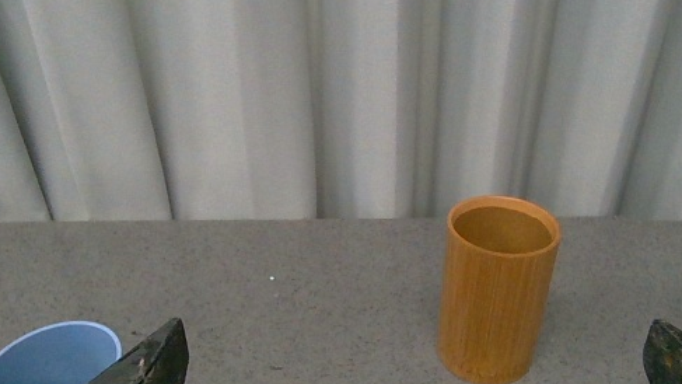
* **forward fingertip travel left to the cup seen at (x=485, y=258) (m):** 0.230
* **sideways offset of the cup seen at (x=485, y=258) from fingertips (m; positive means right):** +0.075
